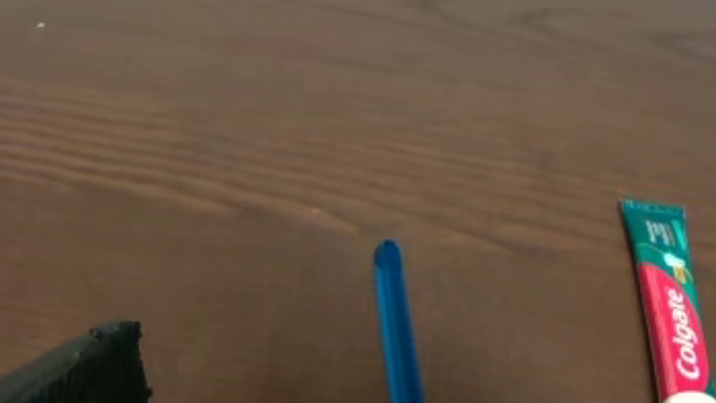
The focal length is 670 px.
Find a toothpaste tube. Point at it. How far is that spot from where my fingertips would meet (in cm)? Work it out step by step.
Where the fingertips would meet: pixel (442, 351), depth ≈ 9.5 cm
Toothpaste tube: pixel (655, 219), depth ≈ 34.0 cm
Ahead = object depth - fingertip depth = 34.0 - 9.5 = 24.5 cm
Right of the fingertips ≈ 10.7 cm
Down from the fingertips ≈ 1.9 cm
Total distance = sqrt(ahead^2 + right^2 + down^2) = sqrt(24.5^2 + 10.7^2 + 1.9^2) = 26.8 cm
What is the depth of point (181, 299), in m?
0.278
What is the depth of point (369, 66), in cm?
43.7
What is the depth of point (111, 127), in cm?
35.7
